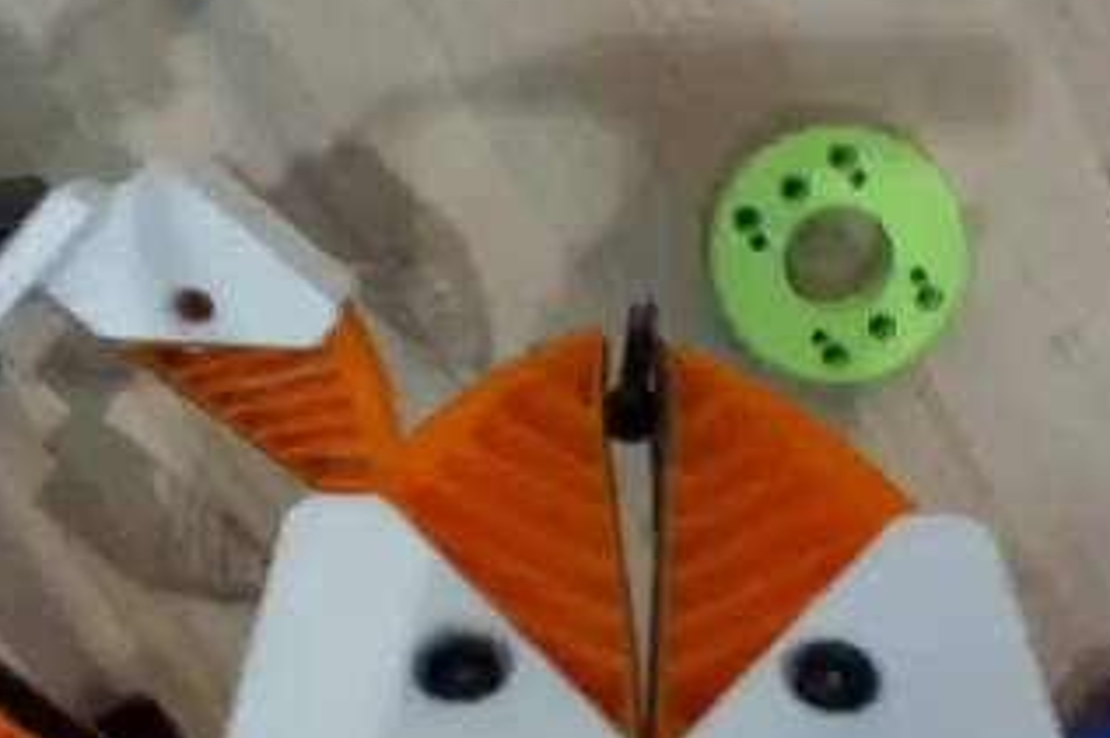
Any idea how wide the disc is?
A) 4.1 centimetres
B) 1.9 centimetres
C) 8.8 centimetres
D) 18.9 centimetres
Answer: C) 8.8 centimetres
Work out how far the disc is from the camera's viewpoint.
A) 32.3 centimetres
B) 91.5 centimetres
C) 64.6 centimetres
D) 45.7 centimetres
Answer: D) 45.7 centimetres
